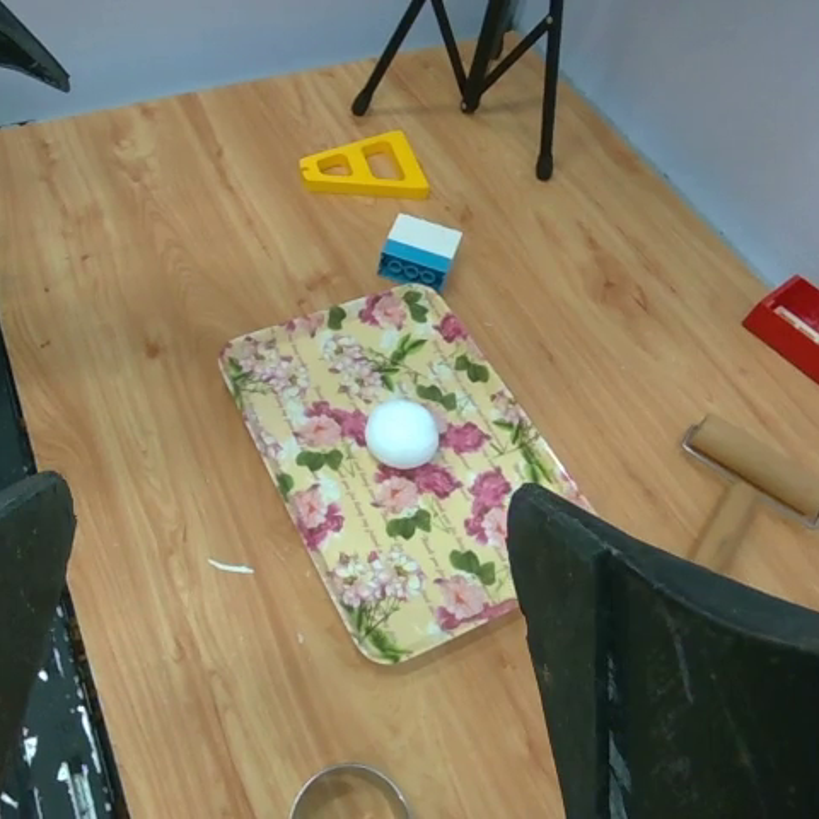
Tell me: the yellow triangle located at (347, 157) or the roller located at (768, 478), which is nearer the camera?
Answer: roller
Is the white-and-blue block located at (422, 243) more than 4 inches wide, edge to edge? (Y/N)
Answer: N
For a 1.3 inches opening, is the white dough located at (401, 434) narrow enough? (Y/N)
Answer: N
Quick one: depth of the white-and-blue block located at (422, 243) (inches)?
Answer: 26.9
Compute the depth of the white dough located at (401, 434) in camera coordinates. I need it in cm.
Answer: 56.2
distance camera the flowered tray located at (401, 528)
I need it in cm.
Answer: 55.2
